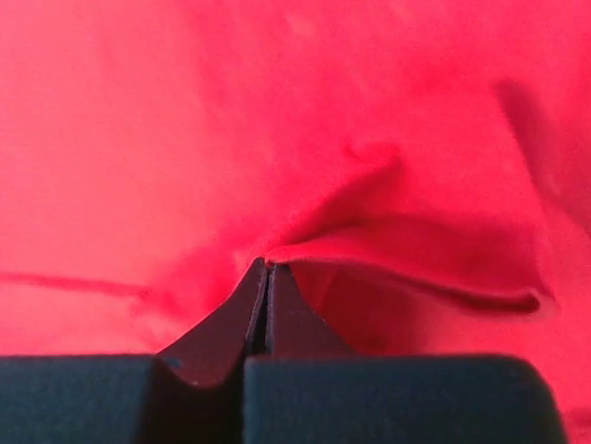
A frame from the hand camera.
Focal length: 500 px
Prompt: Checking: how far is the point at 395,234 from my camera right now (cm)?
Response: 15.8cm

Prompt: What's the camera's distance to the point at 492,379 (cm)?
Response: 3.4cm

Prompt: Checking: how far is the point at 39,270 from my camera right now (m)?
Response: 0.281m

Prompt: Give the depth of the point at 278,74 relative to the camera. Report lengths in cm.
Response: 17.7cm

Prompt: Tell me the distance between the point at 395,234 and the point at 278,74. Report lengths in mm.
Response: 71mm

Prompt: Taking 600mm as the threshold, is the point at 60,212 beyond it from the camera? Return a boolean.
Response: false

